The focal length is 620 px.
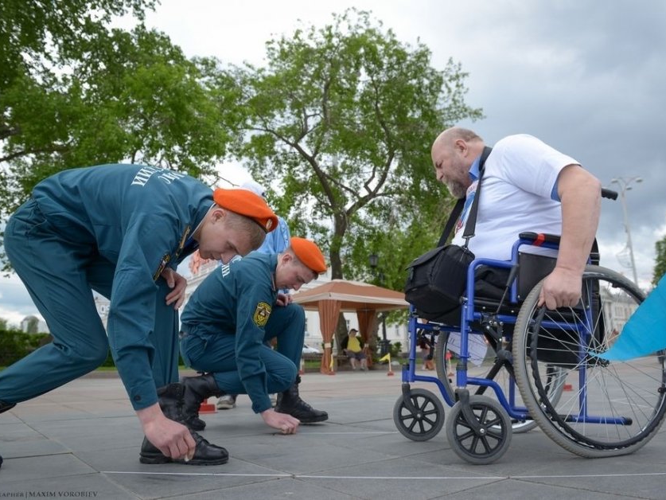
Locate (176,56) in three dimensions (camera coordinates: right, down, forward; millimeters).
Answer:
(-4646, -5746, 18483)

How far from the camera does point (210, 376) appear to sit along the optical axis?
11.9 feet

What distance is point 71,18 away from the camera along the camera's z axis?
15.9m

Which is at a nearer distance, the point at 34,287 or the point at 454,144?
the point at 34,287

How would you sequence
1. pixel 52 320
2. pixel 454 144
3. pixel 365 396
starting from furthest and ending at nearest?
pixel 365 396
pixel 454 144
pixel 52 320

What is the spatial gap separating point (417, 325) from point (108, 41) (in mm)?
16149

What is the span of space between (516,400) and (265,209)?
4.03 metres

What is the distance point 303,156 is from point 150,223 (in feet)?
74.2

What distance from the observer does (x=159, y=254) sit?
2152 millimetres

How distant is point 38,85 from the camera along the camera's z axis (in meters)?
15.7

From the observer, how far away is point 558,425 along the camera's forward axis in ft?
8.55

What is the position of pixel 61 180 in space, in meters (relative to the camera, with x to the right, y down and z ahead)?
(-1.10, -0.28, 2.54)

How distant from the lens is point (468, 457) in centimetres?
238

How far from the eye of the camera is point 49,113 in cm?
1511

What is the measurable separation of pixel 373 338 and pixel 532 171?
2045 cm

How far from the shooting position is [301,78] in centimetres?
2378

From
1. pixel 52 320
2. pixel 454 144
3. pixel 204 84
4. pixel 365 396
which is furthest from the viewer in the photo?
pixel 204 84

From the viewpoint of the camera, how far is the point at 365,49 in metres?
23.5

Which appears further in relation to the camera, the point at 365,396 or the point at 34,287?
the point at 365,396

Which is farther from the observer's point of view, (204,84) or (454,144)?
(204,84)

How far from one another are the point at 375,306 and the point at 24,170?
11465 millimetres

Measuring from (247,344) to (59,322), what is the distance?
1.05 meters

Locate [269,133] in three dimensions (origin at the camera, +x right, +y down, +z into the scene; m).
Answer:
(-2.49, -4.56, 24.35)
